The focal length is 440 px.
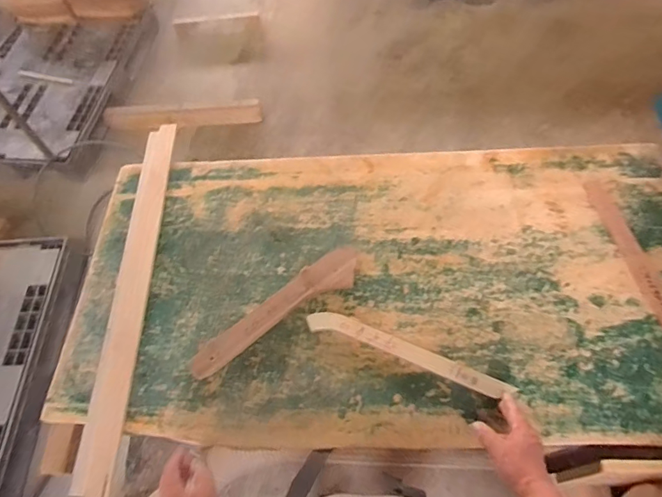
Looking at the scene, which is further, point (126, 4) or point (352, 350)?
point (126, 4)

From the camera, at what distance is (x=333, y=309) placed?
862 millimetres

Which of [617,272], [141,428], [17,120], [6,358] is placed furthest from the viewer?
[17,120]

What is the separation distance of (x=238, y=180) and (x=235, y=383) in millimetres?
471

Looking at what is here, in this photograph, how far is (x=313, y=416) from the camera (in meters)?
0.76

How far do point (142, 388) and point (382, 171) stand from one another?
0.67 m

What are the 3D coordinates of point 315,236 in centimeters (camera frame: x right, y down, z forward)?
(-3.4, -2.7, 94.4)

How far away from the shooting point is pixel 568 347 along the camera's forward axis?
31.10 inches

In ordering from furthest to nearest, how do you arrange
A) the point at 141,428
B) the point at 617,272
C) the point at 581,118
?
the point at 581,118 > the point at 617,272 > the point at 141,428

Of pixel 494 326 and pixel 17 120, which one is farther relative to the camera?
pixel 17 120

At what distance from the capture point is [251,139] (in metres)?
2.15

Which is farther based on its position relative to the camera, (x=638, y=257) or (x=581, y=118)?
(x=581, y=118)

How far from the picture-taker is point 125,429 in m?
0.77

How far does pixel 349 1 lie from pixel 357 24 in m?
0.13

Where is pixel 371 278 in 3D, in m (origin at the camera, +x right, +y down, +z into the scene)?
(0.081, 0.060, 0.884)

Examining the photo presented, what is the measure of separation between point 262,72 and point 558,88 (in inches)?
61.91

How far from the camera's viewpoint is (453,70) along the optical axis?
2.37 metres

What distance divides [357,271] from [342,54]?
191.2cm

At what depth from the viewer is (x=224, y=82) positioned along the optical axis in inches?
93.82

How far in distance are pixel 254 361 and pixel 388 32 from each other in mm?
2321

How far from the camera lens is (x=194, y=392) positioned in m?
0.79

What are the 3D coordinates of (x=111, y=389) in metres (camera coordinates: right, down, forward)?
(-0.404, 0.259, 0.797)

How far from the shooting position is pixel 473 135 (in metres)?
2.17
